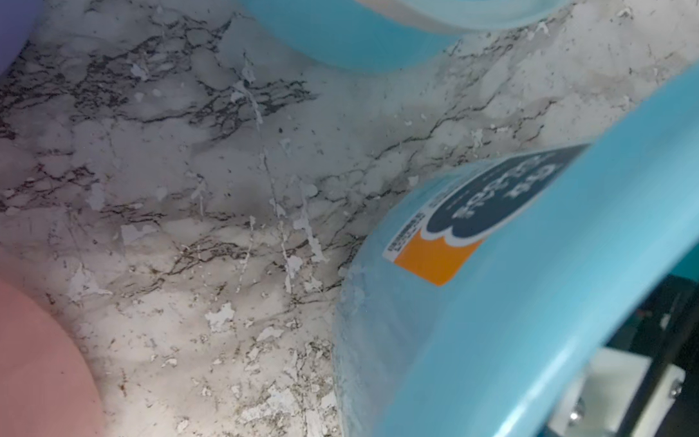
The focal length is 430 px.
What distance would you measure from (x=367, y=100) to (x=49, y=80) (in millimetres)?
160

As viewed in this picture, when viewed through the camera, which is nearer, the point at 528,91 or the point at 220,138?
the point at 220,138

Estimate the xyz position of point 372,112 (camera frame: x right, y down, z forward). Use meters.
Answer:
(0.014, -0.054, 0.256)

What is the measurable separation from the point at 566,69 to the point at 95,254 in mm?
290

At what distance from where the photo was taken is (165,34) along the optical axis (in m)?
0.238

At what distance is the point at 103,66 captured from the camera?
0.758ft

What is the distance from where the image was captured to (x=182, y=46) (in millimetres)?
239

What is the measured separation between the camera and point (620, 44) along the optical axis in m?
0.292

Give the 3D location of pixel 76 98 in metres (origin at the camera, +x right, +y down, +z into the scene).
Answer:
(-0.134, -0.054, 0.227)

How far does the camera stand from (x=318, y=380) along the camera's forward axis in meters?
0.235

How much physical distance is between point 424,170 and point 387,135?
2.9 centimetres

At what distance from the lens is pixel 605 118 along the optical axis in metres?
0.285

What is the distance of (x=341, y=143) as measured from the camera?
25.0cm

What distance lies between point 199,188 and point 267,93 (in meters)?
0.060

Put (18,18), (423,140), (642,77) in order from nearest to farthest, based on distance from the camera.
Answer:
1. (18,18)
2. (423,140)
3. (642,77)

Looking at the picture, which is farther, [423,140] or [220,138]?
[423,140]

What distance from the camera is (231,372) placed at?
22.6cm

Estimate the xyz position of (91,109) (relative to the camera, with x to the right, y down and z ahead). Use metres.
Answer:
(-0.128, -0.049, 0.228)

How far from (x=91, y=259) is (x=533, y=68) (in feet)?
0.886

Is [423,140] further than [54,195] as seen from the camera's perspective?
Yes

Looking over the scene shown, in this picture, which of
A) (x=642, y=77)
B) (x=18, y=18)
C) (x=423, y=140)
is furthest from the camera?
(x=642, y=77)

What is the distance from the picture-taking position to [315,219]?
24.3 centimetres

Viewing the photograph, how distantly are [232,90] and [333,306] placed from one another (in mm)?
121
